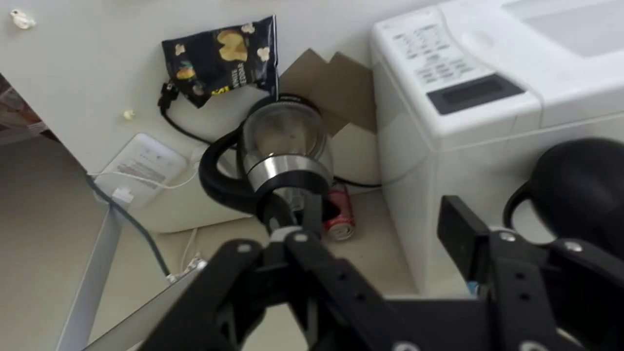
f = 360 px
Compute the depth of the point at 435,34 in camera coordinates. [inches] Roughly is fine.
19
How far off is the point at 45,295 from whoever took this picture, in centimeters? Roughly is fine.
83
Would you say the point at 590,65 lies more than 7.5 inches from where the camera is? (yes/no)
Yes
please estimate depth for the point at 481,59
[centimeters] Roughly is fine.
42
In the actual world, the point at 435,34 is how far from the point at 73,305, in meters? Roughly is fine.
0.64
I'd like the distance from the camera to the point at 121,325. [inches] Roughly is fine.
14
